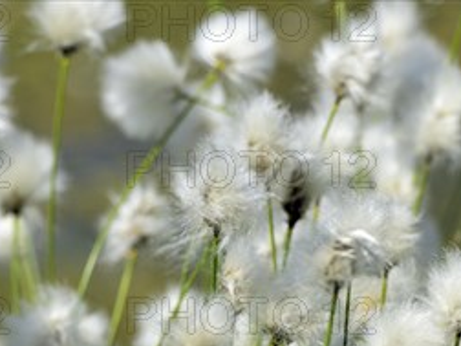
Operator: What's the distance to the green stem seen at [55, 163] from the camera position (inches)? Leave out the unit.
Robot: 33.9
